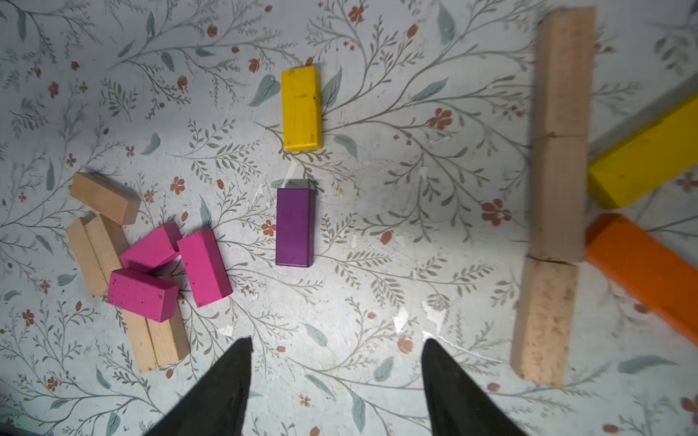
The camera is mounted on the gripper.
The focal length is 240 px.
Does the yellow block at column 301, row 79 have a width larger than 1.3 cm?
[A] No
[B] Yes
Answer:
[B]
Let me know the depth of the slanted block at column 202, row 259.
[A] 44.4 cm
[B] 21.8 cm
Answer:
[B]
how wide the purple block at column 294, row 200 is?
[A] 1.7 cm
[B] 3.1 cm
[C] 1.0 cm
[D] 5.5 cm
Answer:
[B]
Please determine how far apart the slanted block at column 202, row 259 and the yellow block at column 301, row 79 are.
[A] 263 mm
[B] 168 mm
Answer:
[B]
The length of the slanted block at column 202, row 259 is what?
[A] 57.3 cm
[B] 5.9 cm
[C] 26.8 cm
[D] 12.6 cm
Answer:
[B]
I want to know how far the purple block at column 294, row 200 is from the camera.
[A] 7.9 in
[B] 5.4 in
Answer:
[A]
